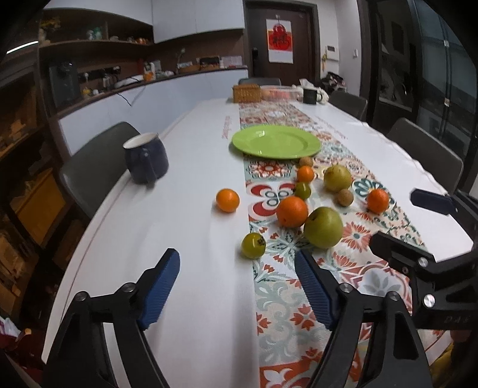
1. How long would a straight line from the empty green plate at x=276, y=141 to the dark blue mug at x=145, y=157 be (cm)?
31.6cm
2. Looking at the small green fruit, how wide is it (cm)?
2.7cm
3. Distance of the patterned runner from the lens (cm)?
16.2cm
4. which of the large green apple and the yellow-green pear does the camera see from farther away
the yellow-green pear
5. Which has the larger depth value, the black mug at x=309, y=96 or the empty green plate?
the black mug
